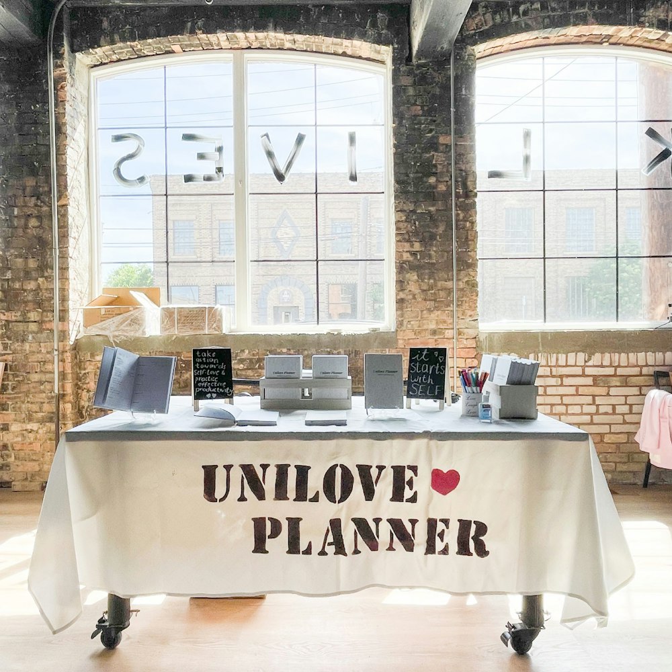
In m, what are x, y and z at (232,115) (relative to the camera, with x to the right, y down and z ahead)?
(-0.80, -1.71, 4.29)

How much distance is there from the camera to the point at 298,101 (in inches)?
169

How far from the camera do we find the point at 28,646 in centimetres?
206

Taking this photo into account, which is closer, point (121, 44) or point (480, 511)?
point (480, 511)

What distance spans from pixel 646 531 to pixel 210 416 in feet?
8.46

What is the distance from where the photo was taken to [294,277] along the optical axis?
4285 millimetres

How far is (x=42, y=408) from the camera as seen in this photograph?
13.1 ft

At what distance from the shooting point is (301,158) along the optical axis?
14.0ft

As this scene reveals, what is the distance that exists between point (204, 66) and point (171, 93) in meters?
0.33

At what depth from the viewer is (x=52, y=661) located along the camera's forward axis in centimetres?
196

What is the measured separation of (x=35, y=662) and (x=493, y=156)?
13.5 feet

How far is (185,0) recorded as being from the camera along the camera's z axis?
3924 mm

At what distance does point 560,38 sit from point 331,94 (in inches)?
69.3

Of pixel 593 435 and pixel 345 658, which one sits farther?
pixel 593 435

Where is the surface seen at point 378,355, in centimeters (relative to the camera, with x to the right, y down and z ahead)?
(17, 8, 223)

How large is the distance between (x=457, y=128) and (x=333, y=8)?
1247 millimetres

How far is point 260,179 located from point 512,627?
11.3 ft

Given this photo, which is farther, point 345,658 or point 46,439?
point 46,439

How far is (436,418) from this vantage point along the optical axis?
2.19 m

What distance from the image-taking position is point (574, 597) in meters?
1.88

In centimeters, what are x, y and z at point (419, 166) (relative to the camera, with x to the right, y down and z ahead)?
(60, -122, 400)
